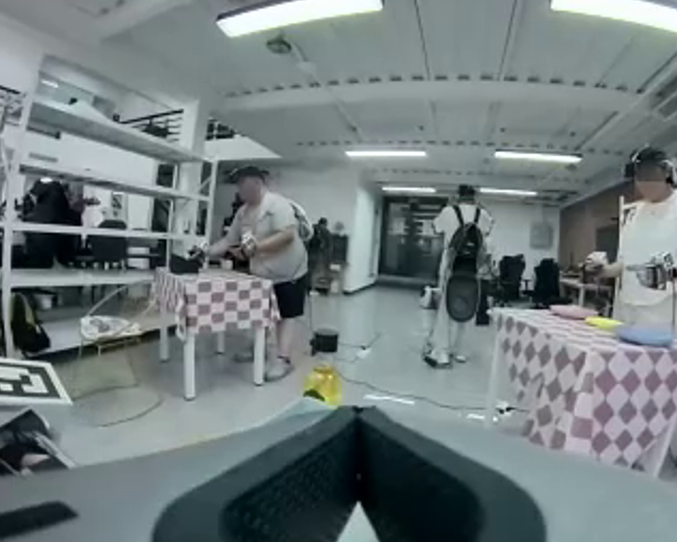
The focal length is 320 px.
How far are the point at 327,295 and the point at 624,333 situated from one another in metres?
5.093

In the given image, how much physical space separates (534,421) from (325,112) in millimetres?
4209

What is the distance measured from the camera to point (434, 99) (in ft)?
10.424

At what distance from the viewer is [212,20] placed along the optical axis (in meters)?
2.263

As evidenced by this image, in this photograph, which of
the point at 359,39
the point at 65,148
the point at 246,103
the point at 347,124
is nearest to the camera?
the point at 359,39

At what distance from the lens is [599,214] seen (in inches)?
163.37

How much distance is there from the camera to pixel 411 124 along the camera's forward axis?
14.062ft

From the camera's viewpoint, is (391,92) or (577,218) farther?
(577,218)

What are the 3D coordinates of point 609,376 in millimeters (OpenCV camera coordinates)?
(864, 355, 817)

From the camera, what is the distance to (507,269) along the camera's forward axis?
16.296 ft

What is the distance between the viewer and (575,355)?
0.885 m

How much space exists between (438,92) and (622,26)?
1.889 metres

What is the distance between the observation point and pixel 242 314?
82.35 inches

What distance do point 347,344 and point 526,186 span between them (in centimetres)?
399.3

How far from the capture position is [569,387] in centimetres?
88.9

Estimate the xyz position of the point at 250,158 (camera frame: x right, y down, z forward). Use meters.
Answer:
(-1.657, -2.085, 5.720)

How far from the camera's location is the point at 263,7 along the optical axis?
1697 millimetres

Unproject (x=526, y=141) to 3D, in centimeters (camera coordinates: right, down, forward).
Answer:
(283.3, -193.8, 416.9)

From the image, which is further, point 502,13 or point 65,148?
point 65,148

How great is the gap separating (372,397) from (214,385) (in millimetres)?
1134

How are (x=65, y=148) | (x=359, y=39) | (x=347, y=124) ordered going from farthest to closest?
1. (x=65, y=148)
2. (x=347, y=124)
3. (x=359, y=39)

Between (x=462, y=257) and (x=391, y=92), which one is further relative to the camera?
(x=391, y=92)

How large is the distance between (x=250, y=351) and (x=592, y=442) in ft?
8.678
